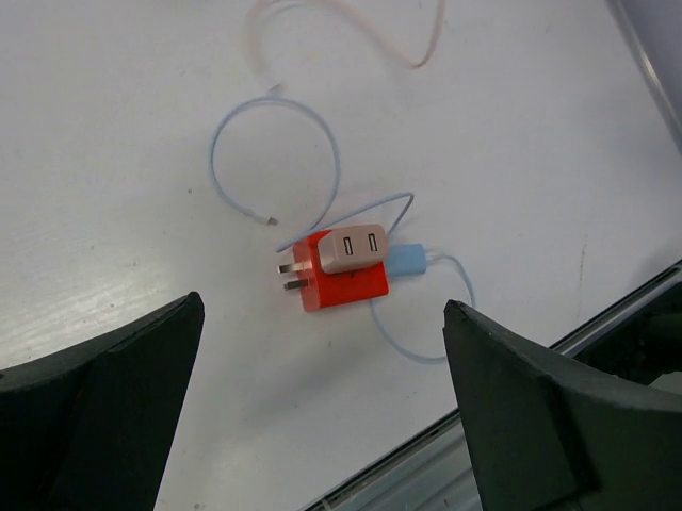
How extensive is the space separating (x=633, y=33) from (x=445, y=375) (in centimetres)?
54.7

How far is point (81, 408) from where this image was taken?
81mm

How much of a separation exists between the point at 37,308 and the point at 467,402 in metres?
0.324

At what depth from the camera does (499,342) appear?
102mm

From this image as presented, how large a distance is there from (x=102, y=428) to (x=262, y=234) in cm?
28.7

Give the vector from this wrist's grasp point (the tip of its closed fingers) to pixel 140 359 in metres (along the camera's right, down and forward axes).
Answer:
(-0.044, 0.008, -0.046)

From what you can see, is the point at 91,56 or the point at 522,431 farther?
the point at 91,56

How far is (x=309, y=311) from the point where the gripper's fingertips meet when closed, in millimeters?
211

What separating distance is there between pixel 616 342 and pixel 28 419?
0.530m

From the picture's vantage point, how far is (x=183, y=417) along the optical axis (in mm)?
326

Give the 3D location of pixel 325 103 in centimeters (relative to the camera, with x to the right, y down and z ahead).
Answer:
(-1.4, -15.1, 40.8)

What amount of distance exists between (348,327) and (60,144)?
0.284 meters

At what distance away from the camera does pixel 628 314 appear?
470mm

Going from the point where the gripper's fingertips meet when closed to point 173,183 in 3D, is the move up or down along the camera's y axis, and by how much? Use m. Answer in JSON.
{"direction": "up", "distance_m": 0.081}

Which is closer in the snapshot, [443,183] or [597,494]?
[597,494]

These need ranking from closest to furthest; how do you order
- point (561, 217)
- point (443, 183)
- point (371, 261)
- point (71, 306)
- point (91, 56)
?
point (371, 261), point (71, 306), point (91, 56), point (443, 183), point (561, 217)

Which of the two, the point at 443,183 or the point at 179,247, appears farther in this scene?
the point at 443,183

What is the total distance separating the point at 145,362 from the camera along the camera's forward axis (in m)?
0.106

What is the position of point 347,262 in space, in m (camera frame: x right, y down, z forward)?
(0.006, 0.003, 0.278)

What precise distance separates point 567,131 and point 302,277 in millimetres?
377

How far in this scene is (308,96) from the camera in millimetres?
404

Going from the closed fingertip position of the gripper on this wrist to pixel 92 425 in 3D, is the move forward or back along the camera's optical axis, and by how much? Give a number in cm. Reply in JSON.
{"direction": "back", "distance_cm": 6.6}

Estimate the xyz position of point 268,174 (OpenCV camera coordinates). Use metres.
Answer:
(-0.065, -0.077, 0.379)

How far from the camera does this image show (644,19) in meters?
0.601

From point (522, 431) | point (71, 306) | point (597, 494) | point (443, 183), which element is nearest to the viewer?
point (597, 494)

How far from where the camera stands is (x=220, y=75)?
15.00 inches

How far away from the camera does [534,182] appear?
46.8 cm
